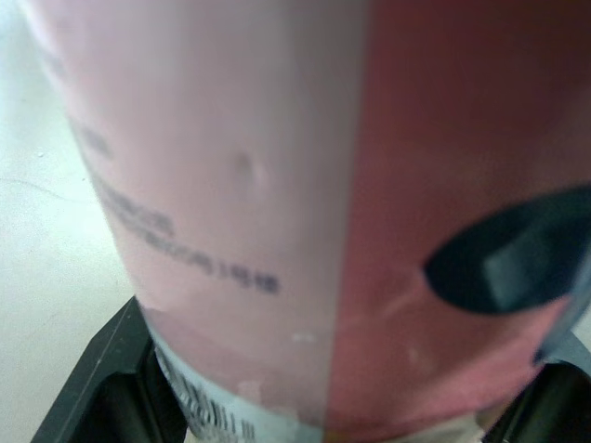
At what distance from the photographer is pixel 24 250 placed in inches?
4.74

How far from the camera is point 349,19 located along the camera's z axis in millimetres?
42

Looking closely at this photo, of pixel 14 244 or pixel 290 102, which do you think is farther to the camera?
pixel 14 244

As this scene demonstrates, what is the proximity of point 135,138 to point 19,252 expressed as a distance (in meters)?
0.099

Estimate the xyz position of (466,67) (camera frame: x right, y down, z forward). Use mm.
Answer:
(21, -19, 45)

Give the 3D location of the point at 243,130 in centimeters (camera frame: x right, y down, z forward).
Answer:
(-0.7, -1.2, 4.7)

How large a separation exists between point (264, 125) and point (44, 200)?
119 millimetres

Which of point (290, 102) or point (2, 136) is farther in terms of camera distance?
point (2, 136)

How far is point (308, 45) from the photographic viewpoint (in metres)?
0.043

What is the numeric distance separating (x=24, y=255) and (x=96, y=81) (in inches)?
3.73

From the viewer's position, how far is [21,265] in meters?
0.118

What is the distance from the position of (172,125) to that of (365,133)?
0.085 feet

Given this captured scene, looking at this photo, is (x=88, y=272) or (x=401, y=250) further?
(x=88, y=272)

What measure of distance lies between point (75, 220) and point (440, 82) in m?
0.125

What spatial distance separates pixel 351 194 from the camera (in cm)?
4.8

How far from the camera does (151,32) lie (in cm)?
4.7

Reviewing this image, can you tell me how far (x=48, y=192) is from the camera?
13.0 centimetres

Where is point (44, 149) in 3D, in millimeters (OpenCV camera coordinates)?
(-96, -28, 137)

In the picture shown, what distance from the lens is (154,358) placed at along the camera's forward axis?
62 mm

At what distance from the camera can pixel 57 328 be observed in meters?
0.110

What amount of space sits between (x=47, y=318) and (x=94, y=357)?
67 mm
